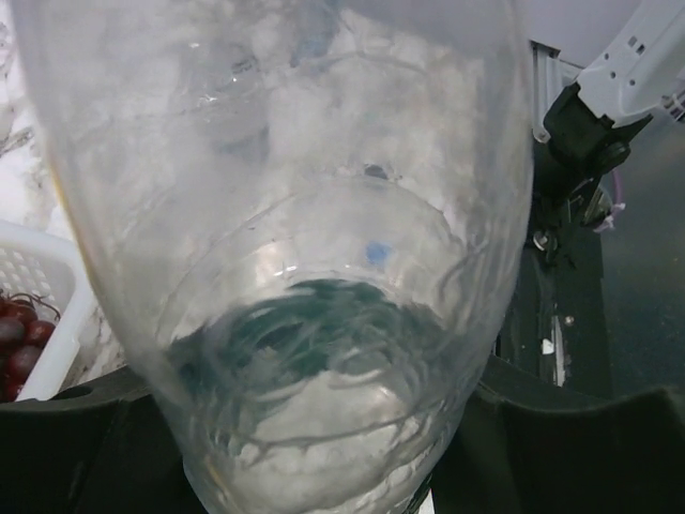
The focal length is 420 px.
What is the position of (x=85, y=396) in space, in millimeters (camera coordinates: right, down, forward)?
(-45, 23, 72)

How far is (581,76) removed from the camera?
40.3 cm

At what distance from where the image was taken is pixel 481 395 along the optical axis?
2.89 inches

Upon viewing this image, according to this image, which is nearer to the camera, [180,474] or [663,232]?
[180,474]

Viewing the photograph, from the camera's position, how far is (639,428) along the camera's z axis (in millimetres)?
38

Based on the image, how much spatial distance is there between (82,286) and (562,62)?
0.766 meters

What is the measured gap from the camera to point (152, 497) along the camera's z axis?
78 mm

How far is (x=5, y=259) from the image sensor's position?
0.924 feet

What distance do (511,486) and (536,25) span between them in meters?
0.780

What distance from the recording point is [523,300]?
1.499 ft

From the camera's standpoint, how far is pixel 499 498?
70mm

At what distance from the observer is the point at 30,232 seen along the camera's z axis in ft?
0.886

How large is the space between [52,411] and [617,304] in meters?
0.548

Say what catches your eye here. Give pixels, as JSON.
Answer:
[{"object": "bottle", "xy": [289, 214]}]

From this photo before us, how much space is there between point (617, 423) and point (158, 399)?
75mm

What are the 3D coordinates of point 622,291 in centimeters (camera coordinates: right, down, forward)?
(32.4, 3.5, 48.6)

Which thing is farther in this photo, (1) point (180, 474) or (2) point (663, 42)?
(2) point (663, 42)

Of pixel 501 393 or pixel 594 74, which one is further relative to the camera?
pixel 594 74
